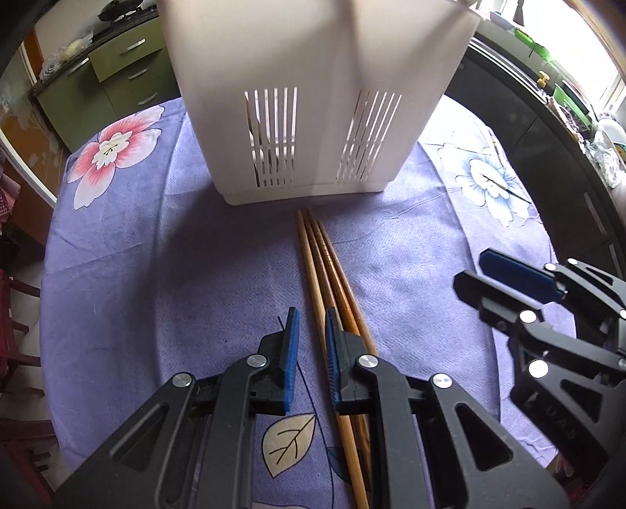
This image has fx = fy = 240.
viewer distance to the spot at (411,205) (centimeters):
19
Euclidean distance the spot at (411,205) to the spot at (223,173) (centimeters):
15
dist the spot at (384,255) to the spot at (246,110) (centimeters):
13
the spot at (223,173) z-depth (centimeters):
14
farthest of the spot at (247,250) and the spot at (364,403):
spot at (247,250)
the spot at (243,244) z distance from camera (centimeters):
16
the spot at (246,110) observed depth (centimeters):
10
